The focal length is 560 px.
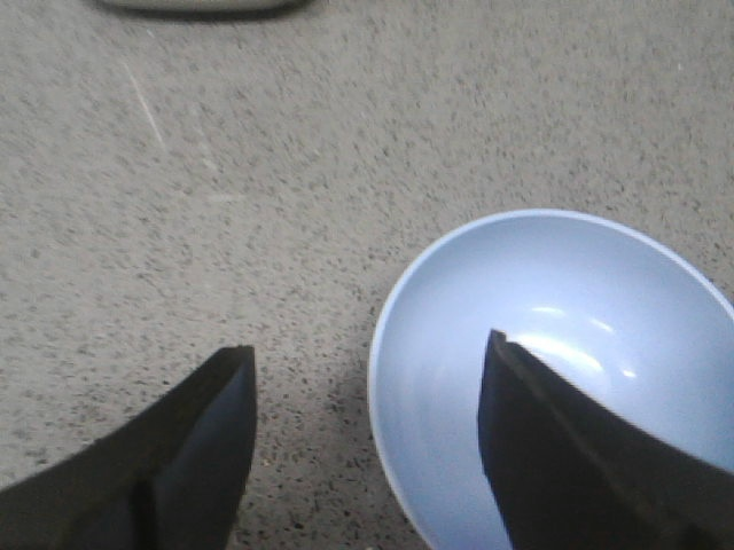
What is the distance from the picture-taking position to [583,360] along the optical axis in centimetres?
24.1

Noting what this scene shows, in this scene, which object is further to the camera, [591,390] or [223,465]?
[591,390]

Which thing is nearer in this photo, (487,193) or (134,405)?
(134,405)

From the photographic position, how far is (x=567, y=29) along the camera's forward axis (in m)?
0.351

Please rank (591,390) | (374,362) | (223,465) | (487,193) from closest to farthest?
1. (223,465)
2. (374,362)
3. (591,390)
4. (487,193)

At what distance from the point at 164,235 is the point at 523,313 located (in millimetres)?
166

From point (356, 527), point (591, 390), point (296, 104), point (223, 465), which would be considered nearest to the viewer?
point (223, 465)

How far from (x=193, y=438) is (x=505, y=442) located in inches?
2.19

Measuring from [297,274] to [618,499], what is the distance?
0.198 meters

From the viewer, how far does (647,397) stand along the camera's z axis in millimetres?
225

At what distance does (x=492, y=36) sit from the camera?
344mm

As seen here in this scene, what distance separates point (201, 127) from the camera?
294 millimetres

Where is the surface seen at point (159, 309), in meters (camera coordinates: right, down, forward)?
(-0.090, 0.026, 0.244)

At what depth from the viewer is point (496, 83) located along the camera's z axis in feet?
1.061

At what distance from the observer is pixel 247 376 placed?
4.18 inches

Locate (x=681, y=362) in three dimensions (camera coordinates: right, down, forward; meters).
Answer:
(0.119, 0.043, 0.215)

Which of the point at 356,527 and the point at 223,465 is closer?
the point at 223,465

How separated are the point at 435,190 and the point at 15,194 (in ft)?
0.660

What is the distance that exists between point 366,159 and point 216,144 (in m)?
0.077

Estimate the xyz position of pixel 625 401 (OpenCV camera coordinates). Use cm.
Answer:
(10.4, 6.2, 23.0)

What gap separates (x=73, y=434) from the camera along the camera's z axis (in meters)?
0.217

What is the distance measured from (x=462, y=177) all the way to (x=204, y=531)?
23.0 cm

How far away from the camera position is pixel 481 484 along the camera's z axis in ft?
0.715
